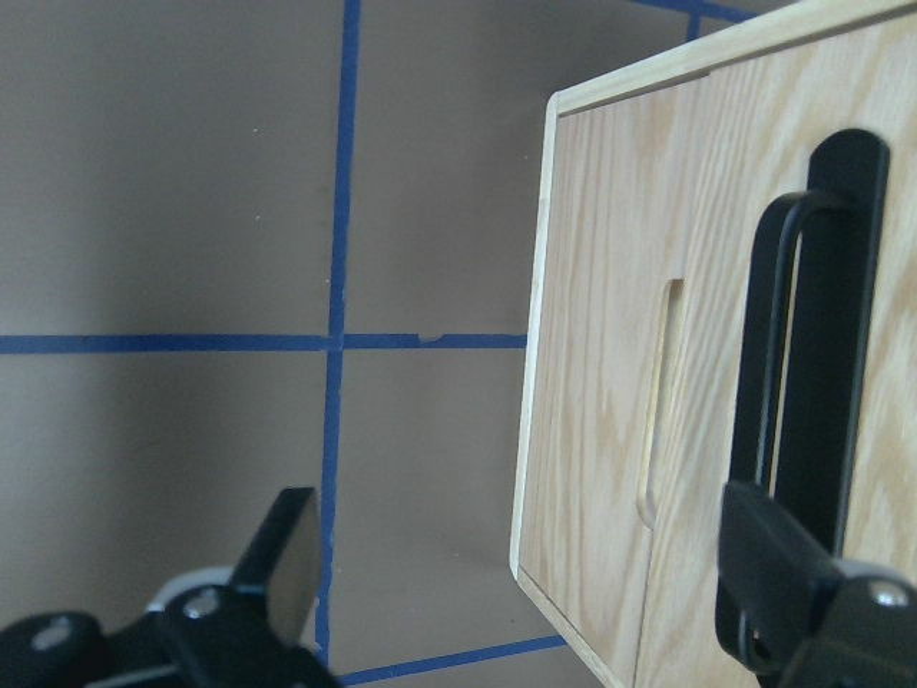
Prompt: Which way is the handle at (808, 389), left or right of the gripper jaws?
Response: Right

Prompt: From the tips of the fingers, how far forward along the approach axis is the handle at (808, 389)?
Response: Roughly 7.7 centimetres

